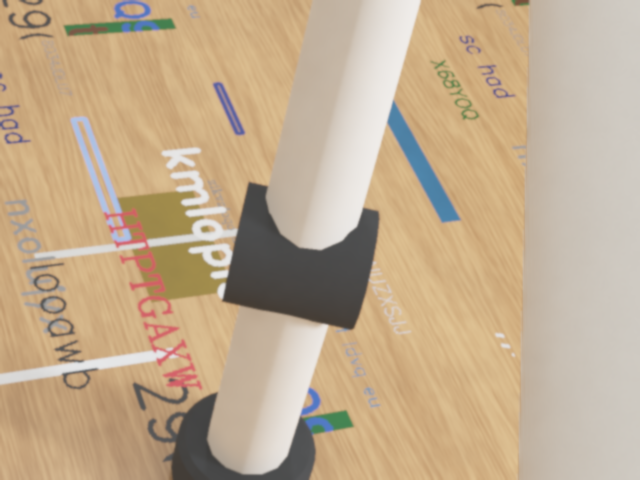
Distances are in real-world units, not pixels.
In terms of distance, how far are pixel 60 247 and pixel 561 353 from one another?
0.750 metres

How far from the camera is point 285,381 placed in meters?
0.762

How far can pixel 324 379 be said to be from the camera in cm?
92.3

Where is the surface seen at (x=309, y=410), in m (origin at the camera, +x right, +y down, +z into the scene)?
(-0.006, 0.104, 0.904)

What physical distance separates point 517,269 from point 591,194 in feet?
2.588

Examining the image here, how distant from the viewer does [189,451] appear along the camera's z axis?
0.822 m

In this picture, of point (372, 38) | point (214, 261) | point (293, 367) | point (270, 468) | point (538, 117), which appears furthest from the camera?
point (214, 261)

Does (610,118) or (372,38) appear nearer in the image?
(610,118)

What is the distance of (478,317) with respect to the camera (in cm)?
98.7

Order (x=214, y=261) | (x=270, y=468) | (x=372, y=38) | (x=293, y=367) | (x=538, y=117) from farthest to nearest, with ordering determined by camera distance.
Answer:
1. (x=214, y=261)
2. (x=270, y=468)
3. (x=293, y=367)
4. (x=372, y=38)
5. (x=538, y=117)

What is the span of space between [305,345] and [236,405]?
0.209ft

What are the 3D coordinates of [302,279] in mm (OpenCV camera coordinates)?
(-8, 19, 699)

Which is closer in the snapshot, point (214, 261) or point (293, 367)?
point (293, 367)

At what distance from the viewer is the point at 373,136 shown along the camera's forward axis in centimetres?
67.4

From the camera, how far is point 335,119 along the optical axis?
66.2 cm

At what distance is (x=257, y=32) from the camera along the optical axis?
3.778 ft

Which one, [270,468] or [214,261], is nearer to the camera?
[270,468]

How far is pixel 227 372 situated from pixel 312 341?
6.0cm

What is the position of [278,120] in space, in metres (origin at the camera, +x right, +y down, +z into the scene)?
(-0.030, -0.088, 1.084)

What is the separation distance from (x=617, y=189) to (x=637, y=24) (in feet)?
0.108

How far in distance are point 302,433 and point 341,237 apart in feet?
0.608

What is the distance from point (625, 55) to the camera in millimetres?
253

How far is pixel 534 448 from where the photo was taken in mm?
234
